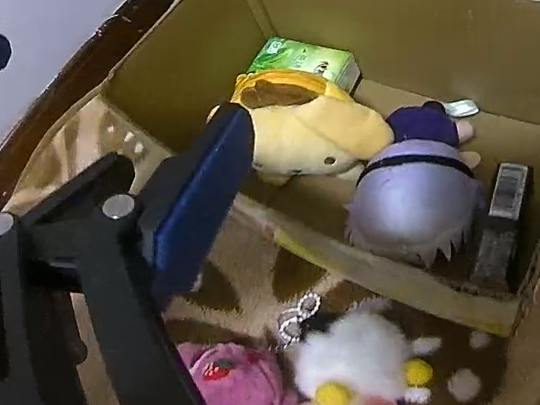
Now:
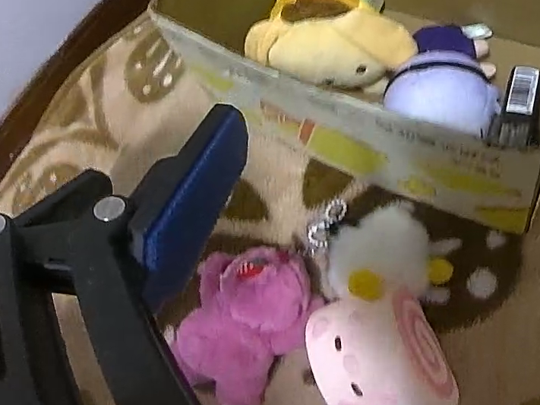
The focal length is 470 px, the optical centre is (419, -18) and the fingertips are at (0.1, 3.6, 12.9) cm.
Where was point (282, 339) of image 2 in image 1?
out of view
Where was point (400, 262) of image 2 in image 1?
[373, 369]
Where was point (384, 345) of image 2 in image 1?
out of view
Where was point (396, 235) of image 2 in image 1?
[369, 342]
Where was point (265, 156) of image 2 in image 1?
[236, 241]
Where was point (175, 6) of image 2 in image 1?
[124, 93]
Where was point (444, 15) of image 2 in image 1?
[427, 88]
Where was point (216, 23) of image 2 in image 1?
[176, 102]
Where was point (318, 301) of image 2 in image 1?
[292, 397]
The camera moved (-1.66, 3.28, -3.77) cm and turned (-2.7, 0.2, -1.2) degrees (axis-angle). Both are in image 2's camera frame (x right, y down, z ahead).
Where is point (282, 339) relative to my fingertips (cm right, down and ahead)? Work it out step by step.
In image 1: out of view, so can't triangulate
Estimated depth ≈ 19.7 cm
Right of the camera ≈ -7.6 cm
Down from the camera ≈ 19.9 cm
Offset = (right, down, depth) - fingertips = (-7.6, 19.9, 19.7) - (0.1, 3.6, 12.9) = (-7.7, 16.3, 6.8) cm
If I closed now, would that point be between the fingertips? no
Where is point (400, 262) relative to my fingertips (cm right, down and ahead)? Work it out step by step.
In image 1: (373, 369)
Lens distortion: too large to triangulate
Estimated depth ≈ 21.4 cm
Right of the camera ≈ -1.0 cm
Down from the camera ≈ 14.7 cm
Offset = (right, down, depth) - fingertips = (-1.0, 14.7, 21.4) - (0.1, 3.6, 12.9) = (-1.1, 11.1, 8.5) cm
If I closed now, would that point be between the fingertips? no
